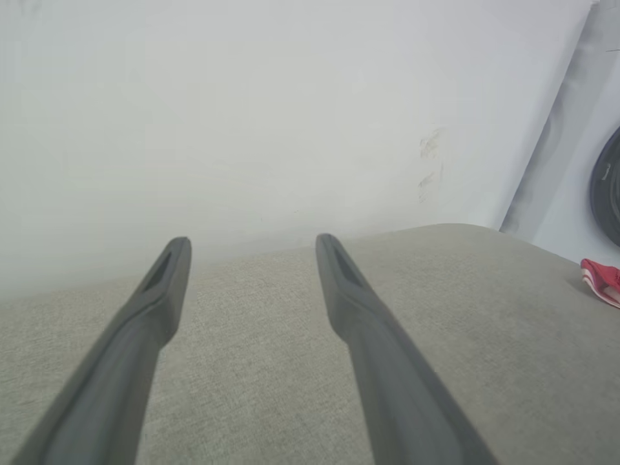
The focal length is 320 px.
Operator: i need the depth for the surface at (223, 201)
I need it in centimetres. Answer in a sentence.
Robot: The surface at (223, 201) has a depth from the camera of 49.5 centimetres.
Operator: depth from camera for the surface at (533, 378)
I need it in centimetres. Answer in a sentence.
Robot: The camera sees the surface at (533, 378) at a depth of 25.7 centimetres.
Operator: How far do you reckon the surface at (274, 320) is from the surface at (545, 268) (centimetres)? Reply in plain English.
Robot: Straight-line distance, the surface at (274, 320) to the surface at (545, 268): 39.4 centimetres.
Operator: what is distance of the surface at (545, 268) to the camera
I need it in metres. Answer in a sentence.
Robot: The camera is separated from the surface at (545, 268) by 0.459 metres.
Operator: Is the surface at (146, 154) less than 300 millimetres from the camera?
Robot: No.
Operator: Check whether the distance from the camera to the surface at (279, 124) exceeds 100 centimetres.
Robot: No.
